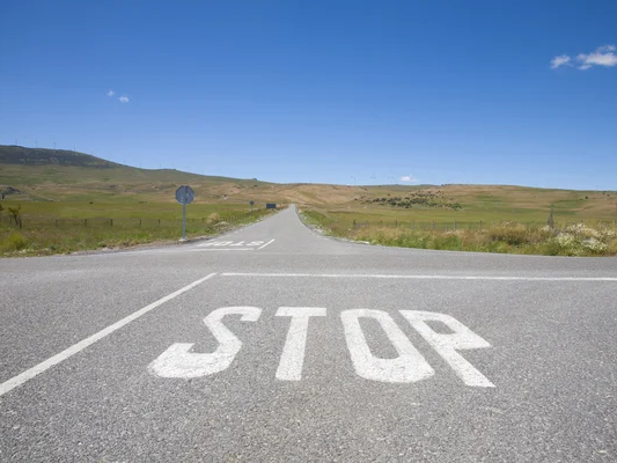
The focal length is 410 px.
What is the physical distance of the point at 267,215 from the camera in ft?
241

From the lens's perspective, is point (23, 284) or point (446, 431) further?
point (23, 284)

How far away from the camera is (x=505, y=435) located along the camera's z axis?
2562 mm

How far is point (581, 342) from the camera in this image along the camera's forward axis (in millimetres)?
4469

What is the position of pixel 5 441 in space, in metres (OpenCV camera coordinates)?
(-1.84, 1.27, 2.56)

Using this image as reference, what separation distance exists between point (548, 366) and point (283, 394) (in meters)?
2.48

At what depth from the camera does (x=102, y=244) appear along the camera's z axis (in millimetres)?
20718

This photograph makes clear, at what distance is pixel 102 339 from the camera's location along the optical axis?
4.58 m

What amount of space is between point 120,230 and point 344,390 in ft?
116

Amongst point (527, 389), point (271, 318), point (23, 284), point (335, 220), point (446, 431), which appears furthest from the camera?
point (335, 220)

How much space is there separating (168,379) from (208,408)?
690mm

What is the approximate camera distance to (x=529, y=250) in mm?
17355

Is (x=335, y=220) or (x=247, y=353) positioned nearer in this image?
(x=247, y=353)

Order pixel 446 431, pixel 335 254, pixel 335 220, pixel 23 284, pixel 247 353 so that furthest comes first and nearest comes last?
pixel 335 220 → pixel 335 254 → pixel 23 284 → pixel 247 353 → pixel 446 431

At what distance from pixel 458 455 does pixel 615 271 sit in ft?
32.3

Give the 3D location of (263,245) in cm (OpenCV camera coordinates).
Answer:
(-219, 71, 2019)

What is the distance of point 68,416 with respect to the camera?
2.86 meters

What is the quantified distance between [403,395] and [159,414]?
1.78 meters

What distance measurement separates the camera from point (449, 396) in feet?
10.3

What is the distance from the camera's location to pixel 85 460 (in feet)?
7.82

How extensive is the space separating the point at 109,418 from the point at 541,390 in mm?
3217

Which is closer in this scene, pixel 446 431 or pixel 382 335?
pixel 446 431

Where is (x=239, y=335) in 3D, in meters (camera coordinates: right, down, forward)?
(-0.79, 1.18, 4.72)
